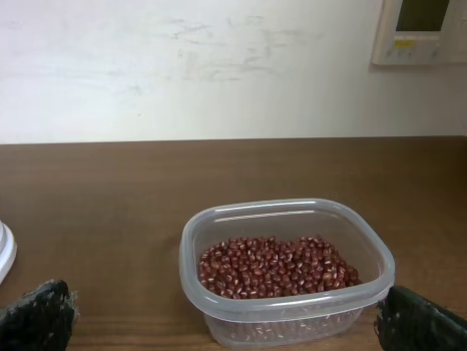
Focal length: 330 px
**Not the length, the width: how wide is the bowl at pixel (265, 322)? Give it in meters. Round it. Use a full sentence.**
The width across the bowl at pixel (265, 322) works out to 0.16m.

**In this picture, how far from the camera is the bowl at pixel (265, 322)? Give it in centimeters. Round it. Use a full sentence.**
Along the camera's viewing axis, the bowl at pixel (265, 322) is 21cm out.

